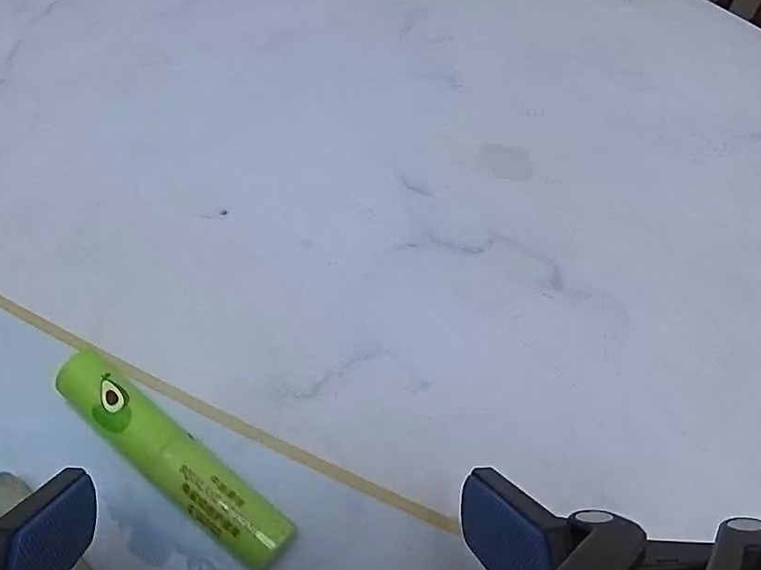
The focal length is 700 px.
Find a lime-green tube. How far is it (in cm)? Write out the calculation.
Pixel: (175, 466)
Opposite edges: (152, 482), (192, 436)
Size in pixels = √((192 − 152)² + (482 − 436)²) = 61 px
Actual size ≈ 1.7 cm
Depth = focal length × actual size ÷ size in pixels = 700 × 1.7 ÷ 61 = 19.5 cm
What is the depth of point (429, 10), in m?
0.283
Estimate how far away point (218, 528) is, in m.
0.175
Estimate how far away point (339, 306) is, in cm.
21.9
